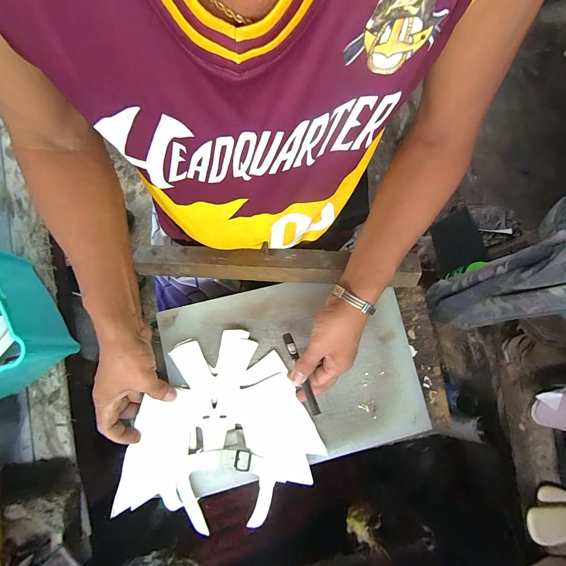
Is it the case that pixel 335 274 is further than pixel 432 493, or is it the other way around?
pixel 432 493

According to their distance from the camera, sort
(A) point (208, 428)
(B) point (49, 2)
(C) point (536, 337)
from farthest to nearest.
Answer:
(C) point (536, 337)
(A) point (208, 428)
(B) point (49, 2)

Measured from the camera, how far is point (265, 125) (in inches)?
8.89

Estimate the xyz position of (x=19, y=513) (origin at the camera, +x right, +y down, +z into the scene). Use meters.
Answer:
(-0.397, 0.348, 0.413)

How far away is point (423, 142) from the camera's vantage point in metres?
0.33

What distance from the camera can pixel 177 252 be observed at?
17.92 inches

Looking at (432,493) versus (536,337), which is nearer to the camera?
(536,337)

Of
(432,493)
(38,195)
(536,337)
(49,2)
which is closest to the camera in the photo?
(49,2)

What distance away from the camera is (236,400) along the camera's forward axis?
1.337ft

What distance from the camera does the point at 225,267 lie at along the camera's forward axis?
1.424 feet

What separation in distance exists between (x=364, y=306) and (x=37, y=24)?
35.0 centimetres

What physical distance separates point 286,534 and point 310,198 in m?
0.71

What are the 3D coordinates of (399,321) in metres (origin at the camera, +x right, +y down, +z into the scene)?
(0.191, 0.063, 0.449)

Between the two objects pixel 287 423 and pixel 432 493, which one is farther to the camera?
pixel 432 493

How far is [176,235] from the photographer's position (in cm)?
48.5

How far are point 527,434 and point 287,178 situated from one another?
1.919ft

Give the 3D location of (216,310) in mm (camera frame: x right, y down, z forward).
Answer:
(-105, 43, 433)

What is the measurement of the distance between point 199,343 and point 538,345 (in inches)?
21.13

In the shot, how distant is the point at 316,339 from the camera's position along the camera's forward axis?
0.34 meters

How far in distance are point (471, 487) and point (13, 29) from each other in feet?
3.46

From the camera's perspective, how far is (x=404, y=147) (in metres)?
0.35

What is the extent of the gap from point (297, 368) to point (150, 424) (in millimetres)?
226

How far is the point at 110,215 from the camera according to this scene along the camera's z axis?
0.35 meters
